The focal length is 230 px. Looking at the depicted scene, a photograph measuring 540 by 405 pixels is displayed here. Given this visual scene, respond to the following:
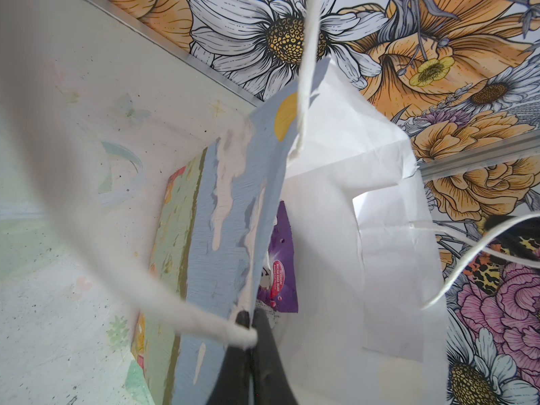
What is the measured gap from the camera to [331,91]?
0.454ft

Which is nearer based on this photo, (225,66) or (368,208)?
(368,208)

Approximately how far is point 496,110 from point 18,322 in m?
0.834

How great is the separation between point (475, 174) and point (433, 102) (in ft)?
0.927

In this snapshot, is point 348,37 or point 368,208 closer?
point 368,208

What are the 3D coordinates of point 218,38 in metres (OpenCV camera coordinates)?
(-0.090, -0.268, 0.383)

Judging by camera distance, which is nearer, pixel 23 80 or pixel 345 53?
pixel 23 80

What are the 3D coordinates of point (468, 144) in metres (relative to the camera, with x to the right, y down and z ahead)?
(0.505, -0.140, 0.621)

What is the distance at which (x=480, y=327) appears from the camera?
579 mm

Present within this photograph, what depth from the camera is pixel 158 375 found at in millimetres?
165

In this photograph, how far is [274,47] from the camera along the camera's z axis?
39.6 cm

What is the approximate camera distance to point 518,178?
0.589 m

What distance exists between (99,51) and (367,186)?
38.3 cm

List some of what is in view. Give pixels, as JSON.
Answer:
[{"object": "purple packet", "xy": [281, 270]}, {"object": "cord handle", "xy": [182, 308]}]

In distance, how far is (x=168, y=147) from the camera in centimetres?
33.3

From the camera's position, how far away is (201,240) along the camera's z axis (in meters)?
0.152

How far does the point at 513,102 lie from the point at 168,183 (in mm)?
678

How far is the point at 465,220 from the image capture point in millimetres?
644
